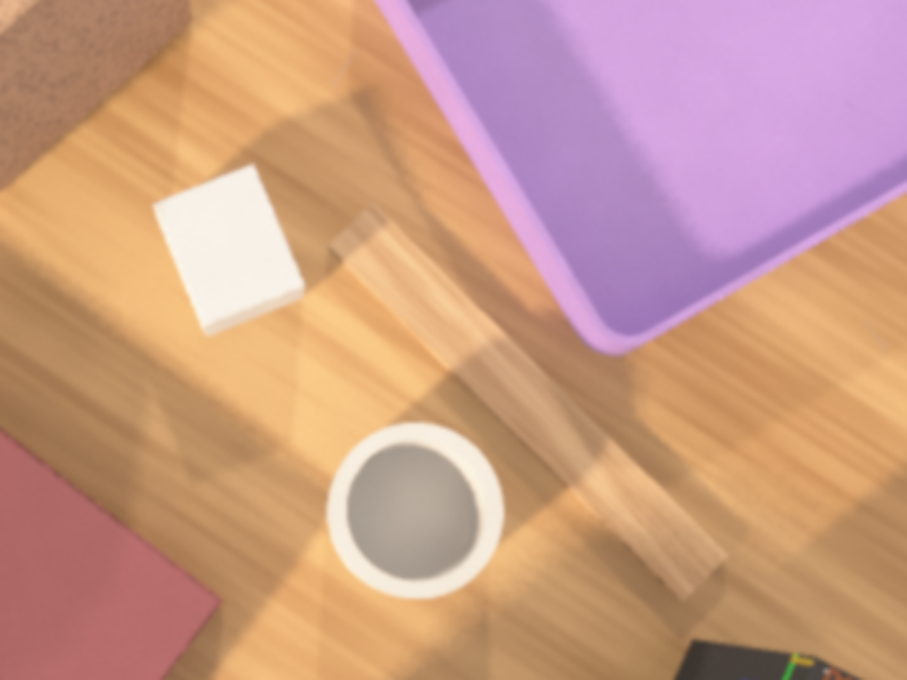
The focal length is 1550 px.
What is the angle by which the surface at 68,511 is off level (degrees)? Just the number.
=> 0
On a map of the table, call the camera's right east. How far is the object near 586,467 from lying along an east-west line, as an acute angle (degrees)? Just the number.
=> 45
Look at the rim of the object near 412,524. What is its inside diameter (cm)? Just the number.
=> 2.8
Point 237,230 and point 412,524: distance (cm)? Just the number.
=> 7.0
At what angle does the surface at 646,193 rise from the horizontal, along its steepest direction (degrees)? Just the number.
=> 0
